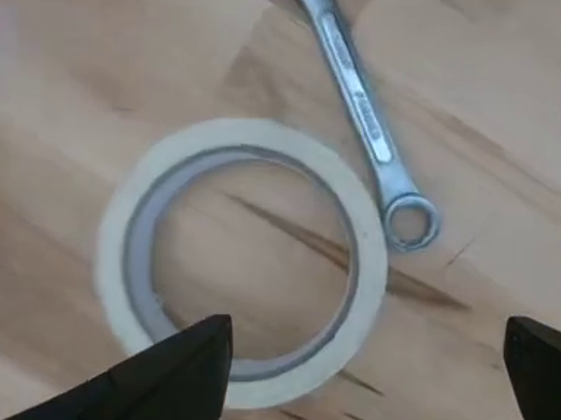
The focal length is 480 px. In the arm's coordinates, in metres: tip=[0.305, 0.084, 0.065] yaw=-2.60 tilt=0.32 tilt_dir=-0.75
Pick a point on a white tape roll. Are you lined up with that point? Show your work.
White tape roll: pixel (244, 263)
Spot straight below the gripper: (370, 295)
Offset right in the image ≈ -0.048 m
Offset up in the image ≈ 0.010 m
Image right, in the arm's axes = (cos(yaw), sin(yaw)) = (cos(-2.60), sin(-2.60)) = (-0.857, -0.516)
Image up, in the arm's axes = (-sin(yaw), cos(yaw)) = (0.516, -0.857)
Move = offset right × image right + offset up × image up = -0.048 × (-0.857, -0.516) + 0.010 × (0.516, -0.857) = (0.046, 0.016) m
Target = tip + move = (0.305, 0.084) + (0.046, 0.016) = (0.351, 0.100) m
Distance to move = √(0.046² + 0.016²) = 0.049 m
Lined up (within 0.02 m)? 0.049 ≥ 0.02, so no
